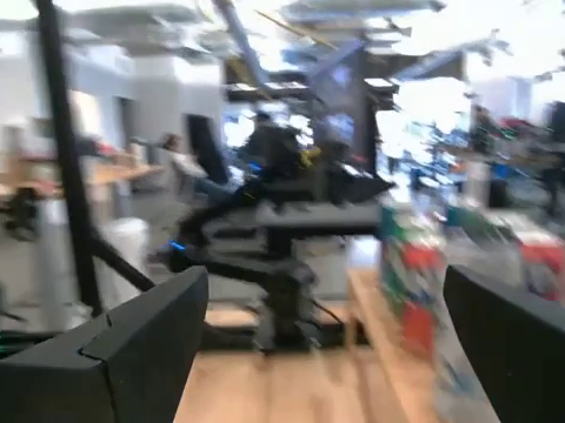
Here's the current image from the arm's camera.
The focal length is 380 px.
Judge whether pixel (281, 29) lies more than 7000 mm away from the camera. No.
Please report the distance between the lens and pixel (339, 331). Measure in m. 0.745
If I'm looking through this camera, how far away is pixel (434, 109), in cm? 450.4
